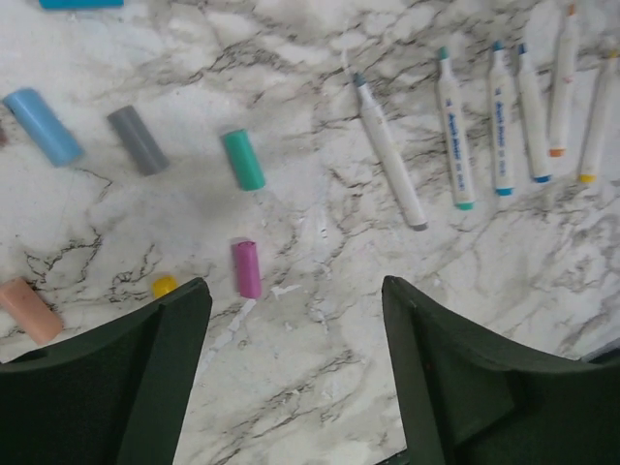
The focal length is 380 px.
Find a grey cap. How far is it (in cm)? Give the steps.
Location: (151, 162)
Opposite edges: (126, 148), (150, 133)
Span in pixels = √((150 - 126)² + (148 - 133)²) = 28 px
True span ≈ 1.3 cm
Depth = focal length × true span / span in pixels = 380 × 1.3 / 28 = 17.6 cm
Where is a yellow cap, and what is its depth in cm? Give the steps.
Location: (158, 286)
Opposite edges: (152, 292), (175, 280)
Span in pixels = √((175 - 152)² + (292 - 280)²) = 26 px
True span ≈ 1.3 cm
Depth = focal length × true span / span in pixels = 380 × 1.3 / 26 = 19.0 cm
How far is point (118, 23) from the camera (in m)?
0.162
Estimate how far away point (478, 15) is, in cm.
25.1
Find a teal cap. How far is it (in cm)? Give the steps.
Location: (237, 144)
Opposite edges: (232, 132), (255, 189)
Span in pixels = √((255 - 232)² + (189 - 132)²) = 61 px
True span ≈ 3.0 cm
Depth = focal length × true span / span in pixels = 380 × 3.0 / 61 = 18.7 cm
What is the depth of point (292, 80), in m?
0.203
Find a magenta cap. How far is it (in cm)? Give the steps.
Location: (244, 251)
Opposite edges: (243, 241), (250, 298)
Span in pixels = √((250 - 243)² + (298 - 241)²) = 57 px
True span ≈ 3.2 cm
Depth = focal length × true span / span in pixels = 380 × 3.2 / 57 = 21.3 cm
